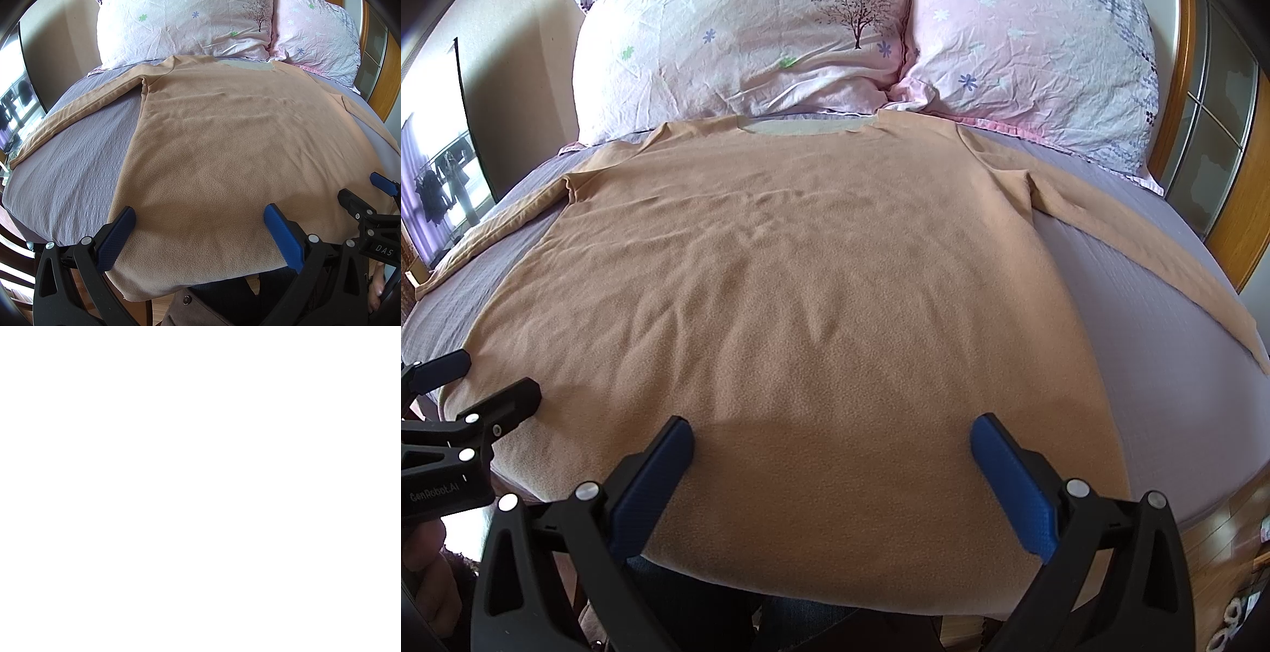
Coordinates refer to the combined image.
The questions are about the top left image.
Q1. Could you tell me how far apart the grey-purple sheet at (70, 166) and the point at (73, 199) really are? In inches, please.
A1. 2.0 in

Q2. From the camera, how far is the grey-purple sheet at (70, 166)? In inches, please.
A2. 5.5 in

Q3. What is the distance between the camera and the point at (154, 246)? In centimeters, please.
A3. 9.6 cm

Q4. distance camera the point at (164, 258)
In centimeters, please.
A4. 9.2 cm

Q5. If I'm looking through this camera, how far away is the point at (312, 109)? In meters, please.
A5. 0.208 m

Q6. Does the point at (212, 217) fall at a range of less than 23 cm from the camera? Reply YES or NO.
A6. YES

